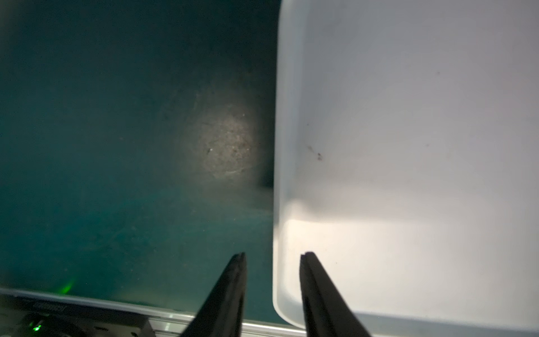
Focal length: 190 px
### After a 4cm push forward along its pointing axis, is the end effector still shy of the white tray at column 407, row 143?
No

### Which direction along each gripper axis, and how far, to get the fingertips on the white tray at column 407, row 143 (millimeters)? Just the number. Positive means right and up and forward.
[+63, +57, +20]

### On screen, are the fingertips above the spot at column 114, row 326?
Yes

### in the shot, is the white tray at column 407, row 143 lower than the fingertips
No

